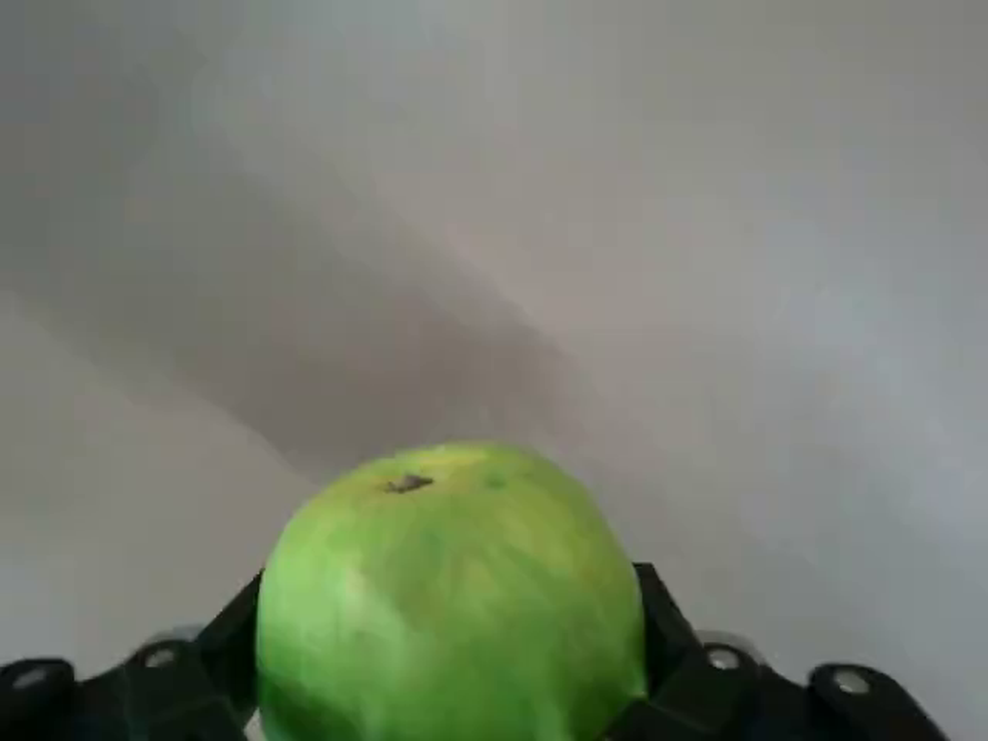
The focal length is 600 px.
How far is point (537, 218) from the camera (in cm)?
20.6
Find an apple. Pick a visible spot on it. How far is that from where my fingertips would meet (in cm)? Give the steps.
Where the fingertips would meet: pixel (465, 573), depth ≈ 15.6 cm
Apple: pixel (451, 598), depth ≈ 10.1 cm
Ahead = object depth - fingertip depth = 10.1 - 15.6 = -5.5 cm
Right of the fingertips ≈ 0.1 cm
Down from the fingertips ≈ -1.4 cm
Total distance = √(ahead² + right² + down²) = √((-5.5)² + 0.1² + (-1.4)²) = 5.7 cm
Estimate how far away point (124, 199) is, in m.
0.220
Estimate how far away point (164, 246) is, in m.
0.224
